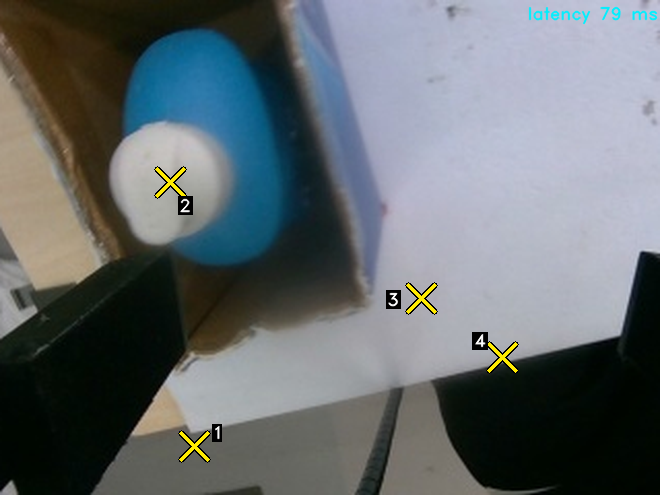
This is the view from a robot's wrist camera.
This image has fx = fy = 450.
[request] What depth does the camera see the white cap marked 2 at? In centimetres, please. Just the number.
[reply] 12.2
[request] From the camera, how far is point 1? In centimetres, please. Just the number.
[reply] 120.1
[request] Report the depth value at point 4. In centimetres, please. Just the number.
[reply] 34.1
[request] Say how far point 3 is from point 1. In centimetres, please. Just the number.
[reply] 108.4
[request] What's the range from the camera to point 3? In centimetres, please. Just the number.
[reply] 33.4
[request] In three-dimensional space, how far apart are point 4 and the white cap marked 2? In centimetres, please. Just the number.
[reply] 30.1
